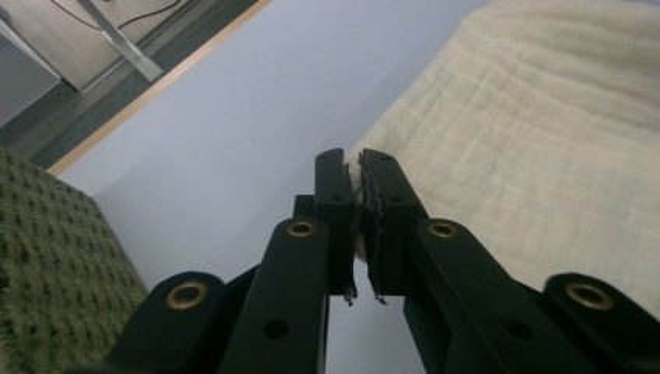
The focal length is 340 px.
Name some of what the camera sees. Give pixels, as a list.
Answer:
- cream cloth (545, 133)

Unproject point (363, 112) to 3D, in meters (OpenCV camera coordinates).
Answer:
(0.028, -0.062, 0.284)

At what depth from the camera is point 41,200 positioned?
221 millimetres

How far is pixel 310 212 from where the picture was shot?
92 mm

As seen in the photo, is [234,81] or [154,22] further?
[154,22]

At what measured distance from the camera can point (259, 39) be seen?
13.69 inches

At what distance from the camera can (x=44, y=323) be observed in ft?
0.475

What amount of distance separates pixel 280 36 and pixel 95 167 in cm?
21.9

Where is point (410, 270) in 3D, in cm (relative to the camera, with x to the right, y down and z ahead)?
(2.0, 2.0, 8.3)

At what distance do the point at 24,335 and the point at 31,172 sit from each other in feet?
0.518

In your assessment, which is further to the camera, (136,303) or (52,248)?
(136,303)

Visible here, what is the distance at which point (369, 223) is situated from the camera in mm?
92

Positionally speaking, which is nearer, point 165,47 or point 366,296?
point 366,296

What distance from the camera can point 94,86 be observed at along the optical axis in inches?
55.51

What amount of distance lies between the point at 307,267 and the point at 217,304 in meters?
0.017

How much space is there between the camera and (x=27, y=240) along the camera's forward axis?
17.6cm

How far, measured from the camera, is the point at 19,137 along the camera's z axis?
131.8 cm

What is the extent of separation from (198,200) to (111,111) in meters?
1.322
